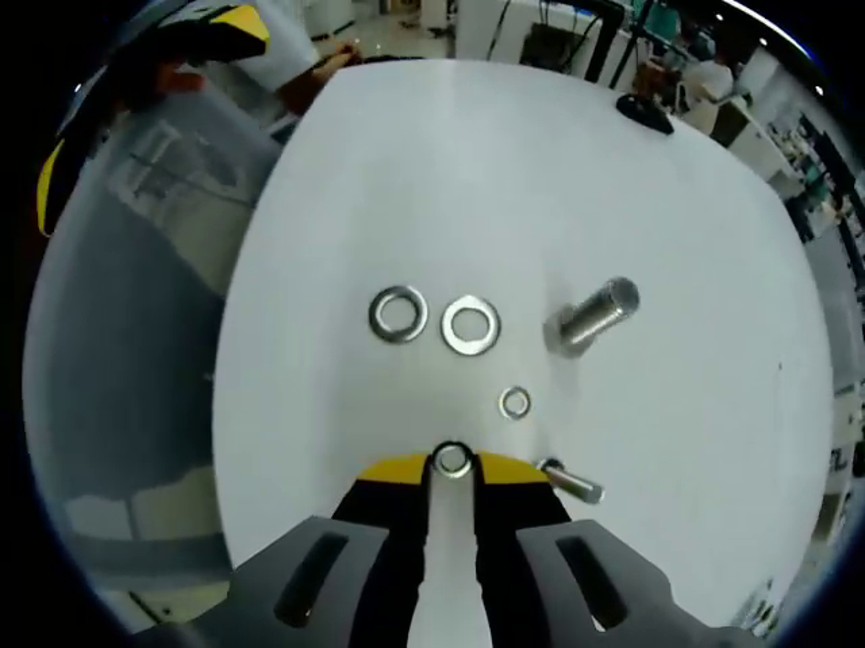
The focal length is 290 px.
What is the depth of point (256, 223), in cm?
19.1
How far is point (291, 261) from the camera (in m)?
0.179
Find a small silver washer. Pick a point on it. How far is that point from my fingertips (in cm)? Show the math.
Where the fingertips would meet: pixel (449, 460), depth ≈ 12.5 cm
Small silver washer: pixel (466, 347), depth ≈ 16.0 cm
Ahead = object depth − fingertip depth = 16.0 − 12.5 = 3.5 cm
Right of the fingertips ≈ 1.0 cm
Down from the fingertips ≈ -5.2 cm
Total distance = √(ahead² + right² + down²) = √(3.5² + 1.0² + (-5.2)²) = 6.3 cm
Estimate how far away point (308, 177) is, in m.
0.203
